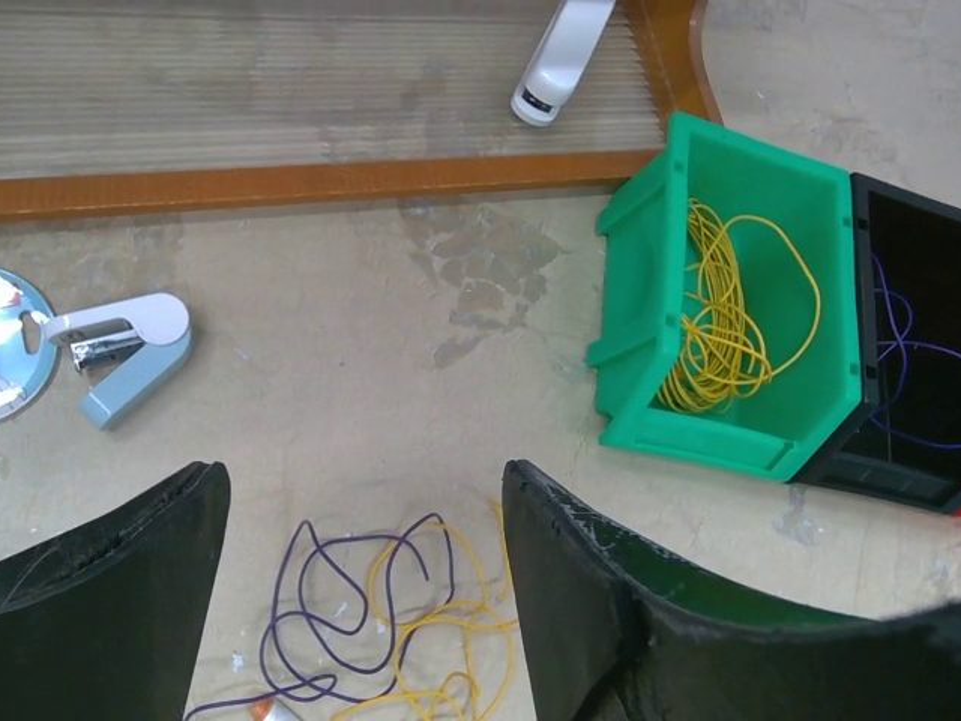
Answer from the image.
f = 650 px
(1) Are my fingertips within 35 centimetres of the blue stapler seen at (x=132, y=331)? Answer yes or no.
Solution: Yes
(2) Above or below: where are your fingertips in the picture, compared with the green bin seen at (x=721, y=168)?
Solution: Below
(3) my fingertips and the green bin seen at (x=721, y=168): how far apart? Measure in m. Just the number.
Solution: 0.331
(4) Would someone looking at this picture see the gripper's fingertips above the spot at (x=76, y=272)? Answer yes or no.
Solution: No
